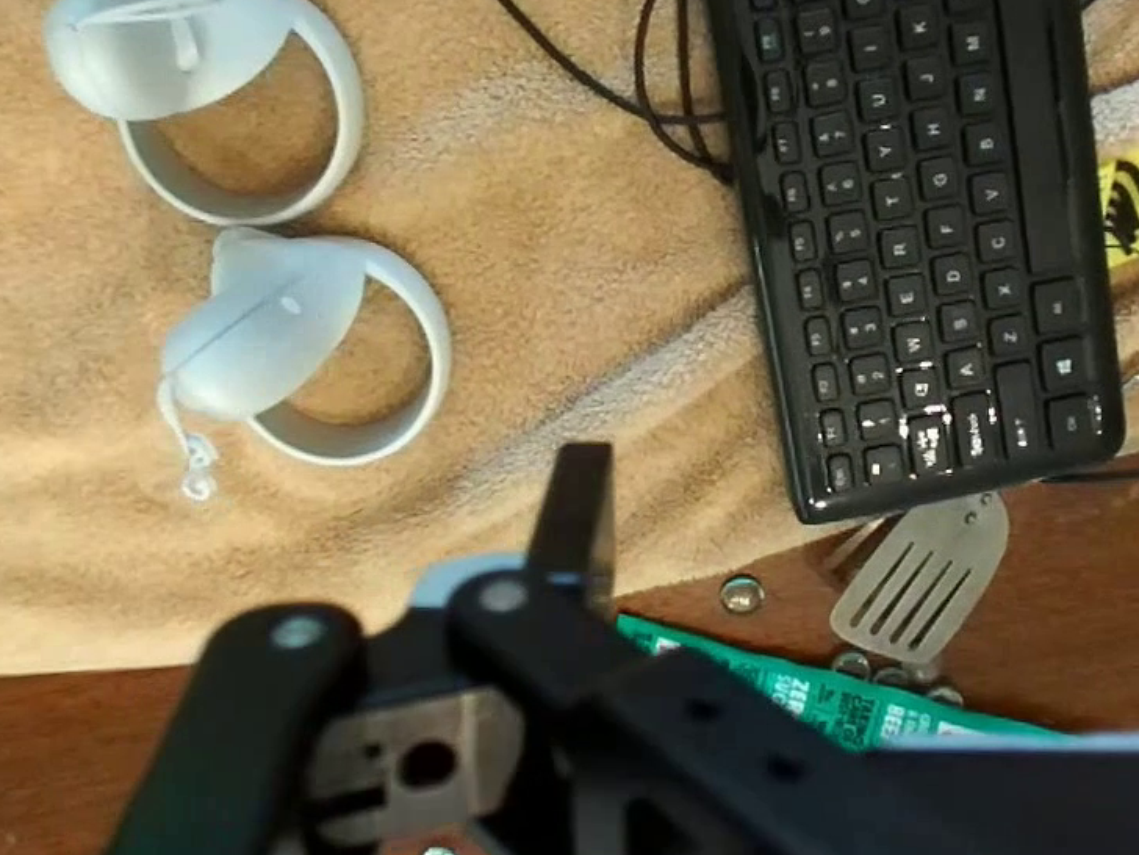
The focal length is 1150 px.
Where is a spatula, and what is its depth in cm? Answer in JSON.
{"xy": [927, 580], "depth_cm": 52.2}
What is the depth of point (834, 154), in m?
0.432
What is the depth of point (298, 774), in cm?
9.0
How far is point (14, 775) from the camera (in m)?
0.543
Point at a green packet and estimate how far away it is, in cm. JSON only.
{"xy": [831, 696], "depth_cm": 52.5}
